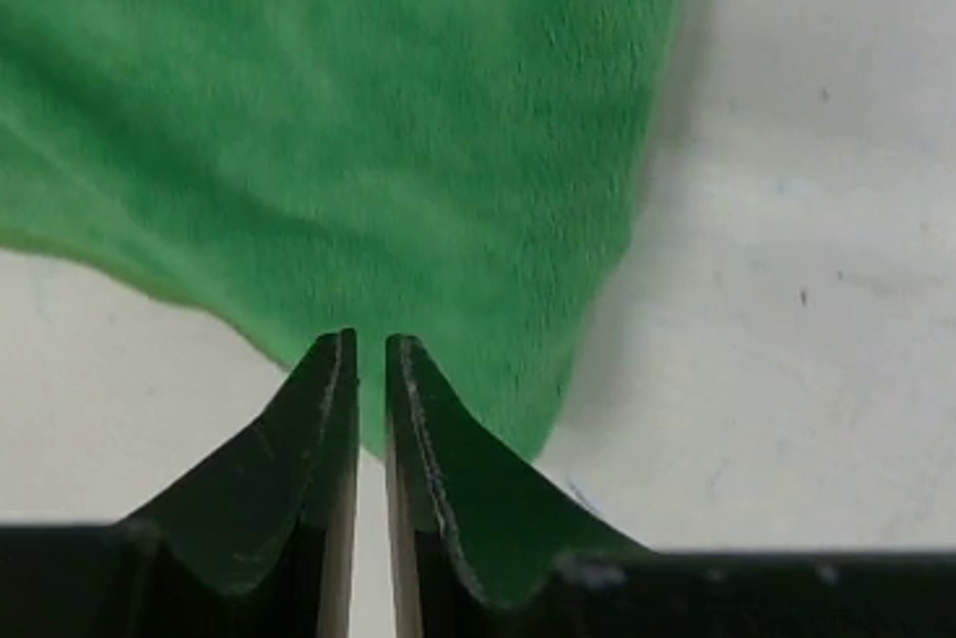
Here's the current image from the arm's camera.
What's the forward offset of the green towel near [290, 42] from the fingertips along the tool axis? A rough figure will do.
81 mm from the fingertips.
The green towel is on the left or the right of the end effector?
Pretty sure it's left.
